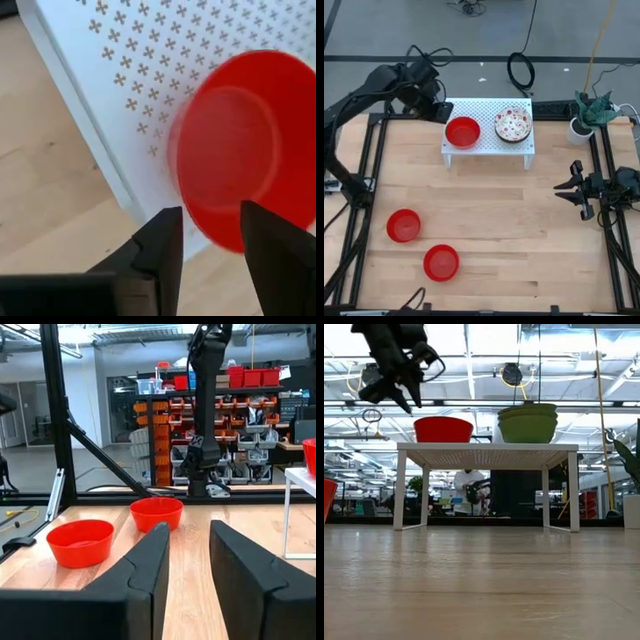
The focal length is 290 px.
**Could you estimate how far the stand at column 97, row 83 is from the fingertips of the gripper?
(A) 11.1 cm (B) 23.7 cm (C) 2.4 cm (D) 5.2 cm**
A

